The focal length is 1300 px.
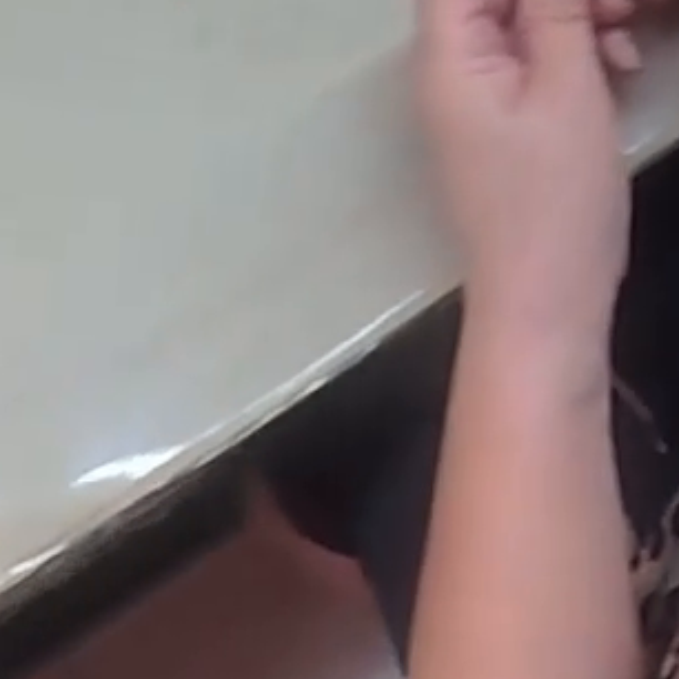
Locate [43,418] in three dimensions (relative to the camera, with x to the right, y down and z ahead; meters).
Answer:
(-0.090, 0.024, 0.404)

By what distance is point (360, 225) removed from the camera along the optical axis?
0.41m

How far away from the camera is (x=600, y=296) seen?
1.192ft

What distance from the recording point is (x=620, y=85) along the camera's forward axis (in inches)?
15.67

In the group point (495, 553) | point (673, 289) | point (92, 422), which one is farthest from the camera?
point (673, 289)

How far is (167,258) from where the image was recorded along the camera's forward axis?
0.42m

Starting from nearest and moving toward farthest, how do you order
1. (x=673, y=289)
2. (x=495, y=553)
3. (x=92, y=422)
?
1. (x=495, y=553)
2. (x=92, y=422)
3. (x=673, y=289)

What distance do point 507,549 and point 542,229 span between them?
0.09 meters

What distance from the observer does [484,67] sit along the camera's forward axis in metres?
0.36

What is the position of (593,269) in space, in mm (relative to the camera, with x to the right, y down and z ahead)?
(72, -20, 363)

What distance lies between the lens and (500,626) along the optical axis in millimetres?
365

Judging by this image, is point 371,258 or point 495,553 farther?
point 371,258

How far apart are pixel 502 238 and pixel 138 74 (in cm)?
14.6

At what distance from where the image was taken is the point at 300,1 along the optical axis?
16.80 inches

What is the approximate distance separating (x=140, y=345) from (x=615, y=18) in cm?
17.7

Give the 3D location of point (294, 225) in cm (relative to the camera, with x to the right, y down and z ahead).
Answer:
(-1.4, -3.7, 41.6)

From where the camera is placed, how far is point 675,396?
0.52 metres

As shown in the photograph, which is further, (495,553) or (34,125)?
(34,125)

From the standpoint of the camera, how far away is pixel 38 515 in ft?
1.30

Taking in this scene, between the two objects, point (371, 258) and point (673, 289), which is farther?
point (673, 289)

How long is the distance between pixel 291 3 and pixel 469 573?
19.3 cm

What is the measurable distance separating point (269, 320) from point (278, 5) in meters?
0.10
